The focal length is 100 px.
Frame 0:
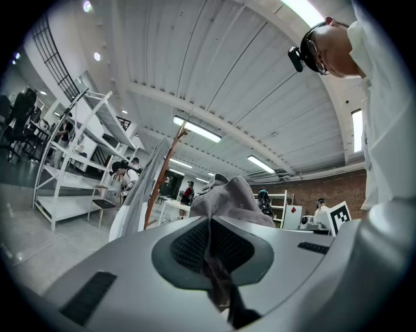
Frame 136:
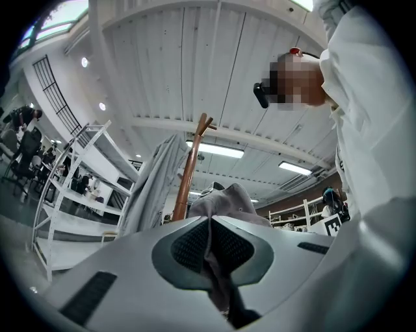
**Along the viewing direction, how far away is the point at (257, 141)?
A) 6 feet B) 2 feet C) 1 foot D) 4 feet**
A

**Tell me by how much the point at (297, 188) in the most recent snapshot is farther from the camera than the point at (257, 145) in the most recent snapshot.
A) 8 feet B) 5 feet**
B

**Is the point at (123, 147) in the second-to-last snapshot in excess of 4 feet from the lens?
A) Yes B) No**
A

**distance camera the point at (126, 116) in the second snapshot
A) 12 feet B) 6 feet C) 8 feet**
B

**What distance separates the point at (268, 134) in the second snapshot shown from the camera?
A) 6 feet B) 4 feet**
A

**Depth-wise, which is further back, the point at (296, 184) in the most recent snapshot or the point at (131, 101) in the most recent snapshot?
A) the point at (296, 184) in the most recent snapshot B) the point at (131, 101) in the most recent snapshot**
A

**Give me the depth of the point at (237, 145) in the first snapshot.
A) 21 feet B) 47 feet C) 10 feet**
C

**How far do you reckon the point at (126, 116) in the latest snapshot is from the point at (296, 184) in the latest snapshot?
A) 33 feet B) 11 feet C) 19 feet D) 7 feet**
C

